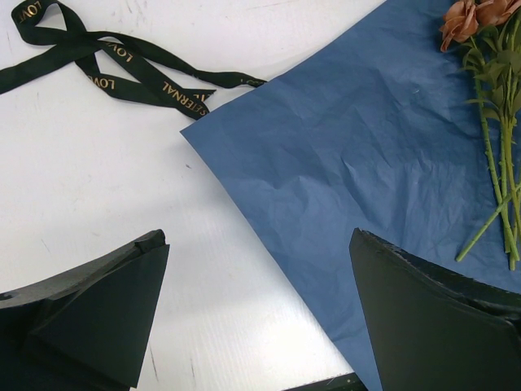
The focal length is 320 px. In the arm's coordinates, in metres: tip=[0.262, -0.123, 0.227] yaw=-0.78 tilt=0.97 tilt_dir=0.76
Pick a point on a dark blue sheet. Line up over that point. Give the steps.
Dark blue sheet: pixel (362, 138)
Spot straight below the gripper: (255, 233)
Gap right in the picture ≈ 0.121 m
Gap up in the picture ≈ 0.105 m
Picture right, in the arm's axes = (cos(yaw), sin(yaw)) = (cos(-0.78), sin(-0.78)) = (0.711, -0.703)
Picture up, in the arm's axes = (-sin(yaw), cos(yaw)) = (0.703, 0.711)
Move = gap right × picture right + gap up × picture up = 0.121 × (0.711, -0.703) + 0.105 × (0.703, 0.711) = (0.160, -0.010) m
Goal = tip + move = (0.262, -0.123) + (0.160, -0.010) = (0.422, -0.133) m
Distance to move = √(0.160² + (-0.010)²) = 0.160 m
Lined up already (within 0.02 m)? 0.160 ≥ 0.02, so no
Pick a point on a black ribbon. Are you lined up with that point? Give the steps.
Black ribbon: pixel (76, 44)
Spot straight below the gripper: (255, 233)
Gap right in the picture ≈ -0.209 m
Gap up in the picture ≈ 0.220 m
Picture right, in the arm's axes = (cos(yaw), sin(yaw)) = (cos(-0.78), sin(-0.78)) = (0.711, -0.703)
Picture up, in the arm's axes = (-sin(yaw), cos(yaw)) = (0.703, 0.711)
Move = gap right × picture right + gap up × picture up = -0.209 × (0.711, -0.703) + 0.220 × (0.703, 0.711) = (0.006, 0.303) m
Goal = tip + move = (0.262, -0.123) + (0.006, 0.303) = (0.268, 0.180) m
Distance to move = √(0.006² + 0.303²) = 0.303 m
Lined up (within 0.02 m)? 0.303 ≥ 0.02, so no
